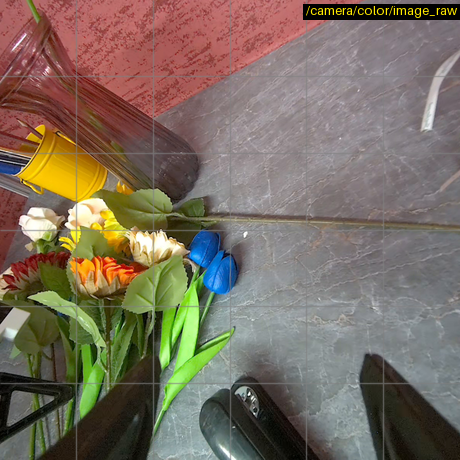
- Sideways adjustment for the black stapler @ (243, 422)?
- left: 1.0 cm
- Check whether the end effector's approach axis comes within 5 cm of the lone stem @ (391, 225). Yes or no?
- no
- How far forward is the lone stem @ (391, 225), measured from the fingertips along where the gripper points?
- 14.9 cm
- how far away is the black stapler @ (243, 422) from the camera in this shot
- 18.7 cm
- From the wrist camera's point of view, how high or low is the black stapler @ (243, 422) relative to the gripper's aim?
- down: 11.6 cm
